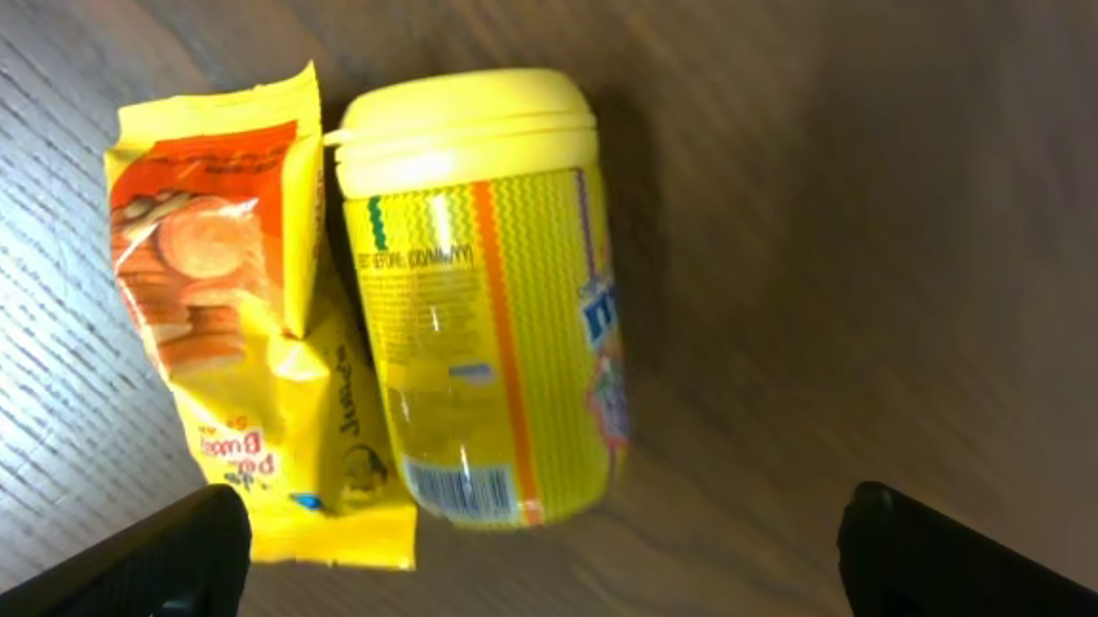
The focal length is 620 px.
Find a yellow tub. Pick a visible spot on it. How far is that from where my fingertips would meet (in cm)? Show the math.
Where the fingertips would meet: pixel (533, 532), depth: about 9.5 cm
Yellow tub: pixel (484, 291), depth: about 12.0 cm
Forward = object depth - fingertip depth = 12.0 - 9.5 = 2.5 cm
Right of the fingertips: about -1.0 cm
Down from the fingertips: about -3.7 cm
Total distance = sqrt(forward^2 + right^2 + down^2) = sqrt(2.5^2 + (-1.0)^2 + (-3.7)^2) = 4.6 cm
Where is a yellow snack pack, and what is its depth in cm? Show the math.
Location: (233, 291)
Edges: (196, 96), (304, 561)
Span in pixels = sqrt((304 - 196)^2 + (561 - 96)^2) = 477 px
True span: about 11.0 cm
Depth = focal length * true span / span in pixels = 620 * 11.0 / 477 = 14.3 cm
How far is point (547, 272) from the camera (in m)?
0.123
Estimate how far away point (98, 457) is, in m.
0.166
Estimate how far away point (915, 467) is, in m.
0.222
